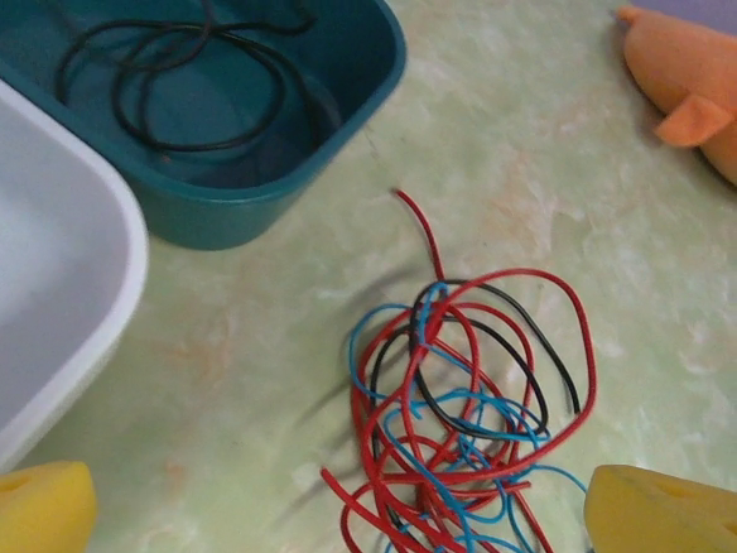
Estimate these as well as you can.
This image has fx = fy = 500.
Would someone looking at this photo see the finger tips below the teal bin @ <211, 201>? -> Yes.
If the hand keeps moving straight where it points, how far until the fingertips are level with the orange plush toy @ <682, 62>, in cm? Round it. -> Roughly 34 centimeters.
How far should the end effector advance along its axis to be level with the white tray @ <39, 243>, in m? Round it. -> Estimated 0.12 meters.
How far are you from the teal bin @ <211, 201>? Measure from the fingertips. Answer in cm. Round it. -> The gap is 11 centimeters.
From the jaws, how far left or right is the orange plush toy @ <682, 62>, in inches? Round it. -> Maybe 10 inches to the right.
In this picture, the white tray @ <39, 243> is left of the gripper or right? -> Pretty sure it's left.
